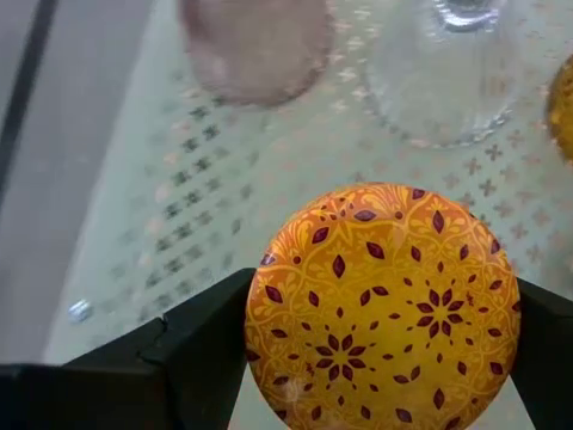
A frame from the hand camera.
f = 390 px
Please tell me the depth of the patterned lid at (x=384, y=317) as seen from the camera. Roughly is fine.
78 millimeters
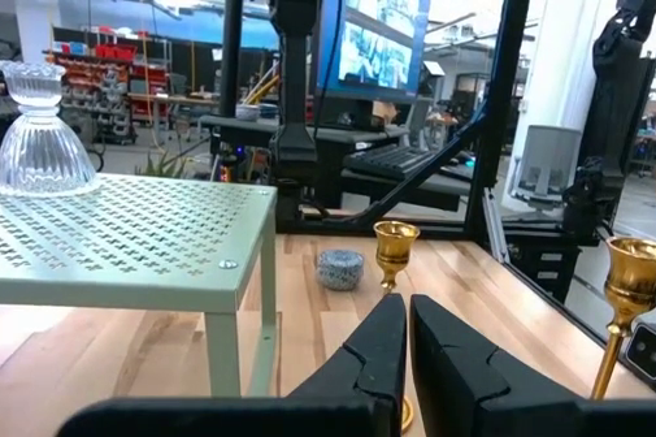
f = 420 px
Please tell me the depth of the brass candlestick at (x=644, y=259) as seen from the camera. Roughly is fine.
182 millimeters
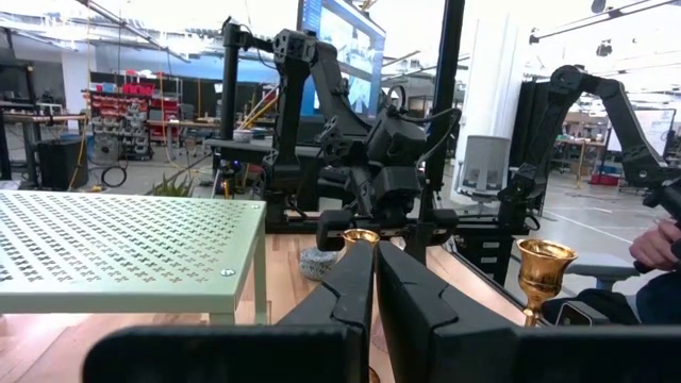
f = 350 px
Please tell me the depth of the brass candlestick at (x=547, y=255) as seen from the camera. Roughly is fine.
195 millimeters
